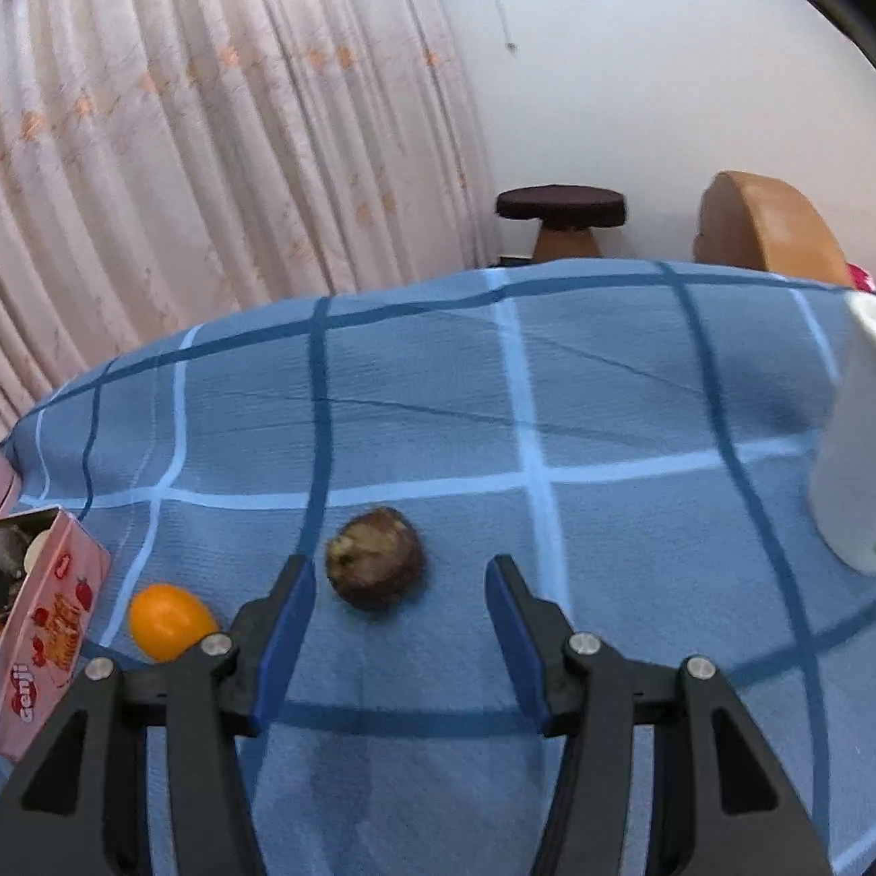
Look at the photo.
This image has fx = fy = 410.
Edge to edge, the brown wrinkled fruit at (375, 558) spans 3.7 cm.
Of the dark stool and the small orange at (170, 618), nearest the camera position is the small orange.
